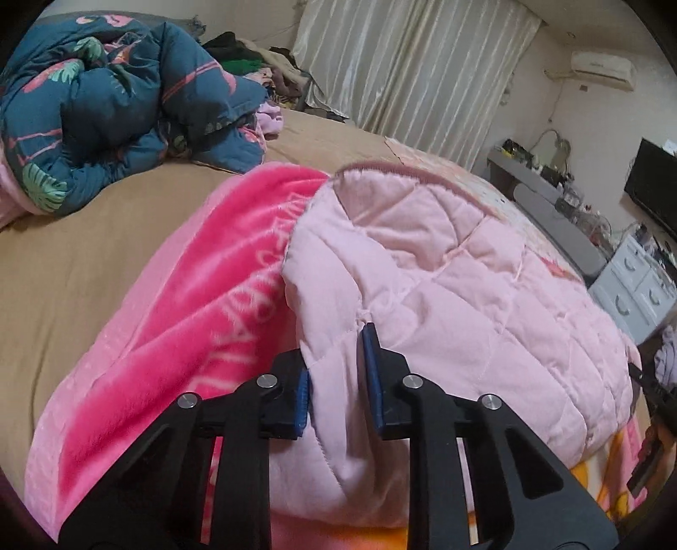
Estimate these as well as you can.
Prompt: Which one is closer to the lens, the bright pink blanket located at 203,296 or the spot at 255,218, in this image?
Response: The bright pink blanket located at 203,296

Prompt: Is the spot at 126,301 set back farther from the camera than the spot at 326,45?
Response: No

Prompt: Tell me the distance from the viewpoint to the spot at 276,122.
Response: Approx. 728mm

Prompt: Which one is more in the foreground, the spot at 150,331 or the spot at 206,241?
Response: The spot at 150,331

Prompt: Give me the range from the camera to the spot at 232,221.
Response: Approx. 329mm

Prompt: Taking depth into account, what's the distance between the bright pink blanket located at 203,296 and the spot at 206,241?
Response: Approx. 85mm

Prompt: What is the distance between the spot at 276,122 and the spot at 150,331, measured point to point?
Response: Approx. 757mm

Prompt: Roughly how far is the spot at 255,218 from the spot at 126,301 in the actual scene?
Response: Approx. 205mm

